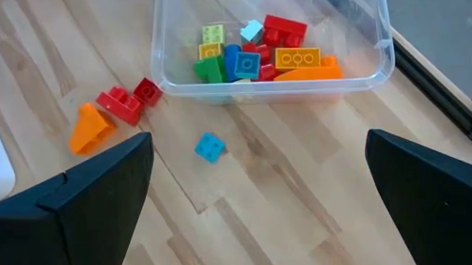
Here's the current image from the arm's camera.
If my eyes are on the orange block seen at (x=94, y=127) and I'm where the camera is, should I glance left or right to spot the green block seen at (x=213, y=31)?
right
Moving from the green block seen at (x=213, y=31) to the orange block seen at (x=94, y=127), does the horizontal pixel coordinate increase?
no
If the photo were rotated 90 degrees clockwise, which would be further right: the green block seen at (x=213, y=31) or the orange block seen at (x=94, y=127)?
the green block
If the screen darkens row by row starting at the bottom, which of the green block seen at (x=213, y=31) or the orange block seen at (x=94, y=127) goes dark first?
the orange block
